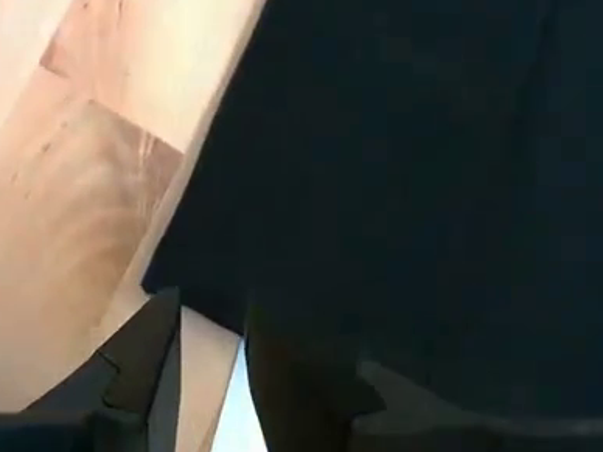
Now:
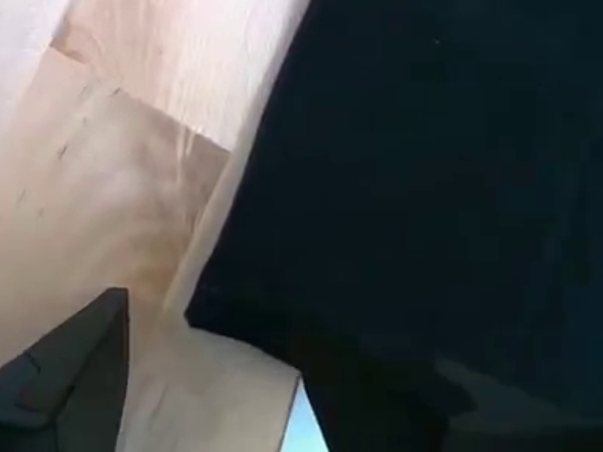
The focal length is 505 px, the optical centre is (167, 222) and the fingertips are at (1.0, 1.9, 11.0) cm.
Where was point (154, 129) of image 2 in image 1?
[121, 132]
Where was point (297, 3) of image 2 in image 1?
[241, 37]
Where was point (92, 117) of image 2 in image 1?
[70, 121]
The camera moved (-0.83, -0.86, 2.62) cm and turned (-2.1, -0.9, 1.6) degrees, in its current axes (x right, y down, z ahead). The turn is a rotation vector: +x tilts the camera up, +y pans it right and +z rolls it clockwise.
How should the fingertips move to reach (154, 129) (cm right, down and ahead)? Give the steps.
Match in image 1: (121, 132)
Lens distortion: small
Without the rotation = (121, 132) rotated by (2.1, 0.9, -1.6) degrees = (126, 114)
Parallax in x = 126 - 154 = -28 px
Pixels from centre = 126 - 167 = -41 px
Depth = (focal length * move right - pixels from centre * move ahead) / parallax = (505 * (-0.83) - (-41) * 2.62) / (-28) = (-419.15 - (-107.42)) / (-28) = -311.73 / (-28) = 11.1 cm
Right of the camera = (x - centre x) * depth / focal length = (154 - 167) * 11.1 / 505 = -0.3 cm
Down from the camera = (y - centre y) * depth / focal length = (129 - 222) * 11.1 / 505 = -2.0 cm
From the fingertips = (right, down, depth) - fingertips = (-0.3, -2.0, 11.1) - (1.0, 1.9, 11.0) = (-1.3, -3.9, 0.1) cm
If I closed now, would that point be between the fingertips? no
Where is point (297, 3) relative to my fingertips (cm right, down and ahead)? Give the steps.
Match in image 1: (241, 37)
Lens distortion: small
Without the rotation = (241, 37) rotated by (2.1, 0.9, -1.6) degrees = (245, 13)
Parallax in x = 245 - 297 = -52 px
Pixels from centre = 245 - 167 = 78 px
Depth = (focal length * move right - pixels from centre * move ahead) / parallax = (505 * (-0.83) - 78 * 2.62) / (-52) = (-419.15 - 204.36) / (-52) = -623.51 / (-52) = 12.0 cm
Right of the camera = (x - centre x) * depth / focal length = (297 - 167) * 12.0 / 505 = 3.1 cm
Down from the camera = (y - centre y) * depth / focal length = (3 - 222) * 12.0 / 505 = -5.2 cm
From the fingertips = (right, down, depth) - fingertips = (3.1, -5.2, 12.0) - (1.0, 1.9, 11.0) = (2.1, -7.1, 1.0) cm
If I closed now, would that point be between the fingertips? no
